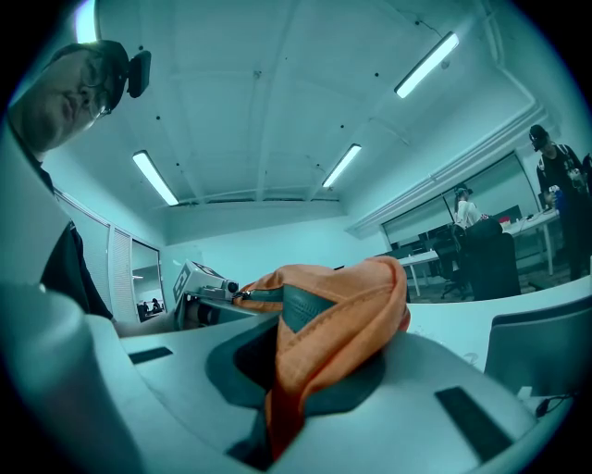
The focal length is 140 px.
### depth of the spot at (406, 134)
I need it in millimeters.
1973 mm.

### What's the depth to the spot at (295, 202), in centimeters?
Close to 362.9 cm.

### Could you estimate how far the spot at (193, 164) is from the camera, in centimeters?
I'd estimate 200.7 cm.

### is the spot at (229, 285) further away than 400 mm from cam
no

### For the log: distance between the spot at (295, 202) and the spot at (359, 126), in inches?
It's about 89.3 in.

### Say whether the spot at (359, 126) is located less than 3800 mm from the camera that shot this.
yes

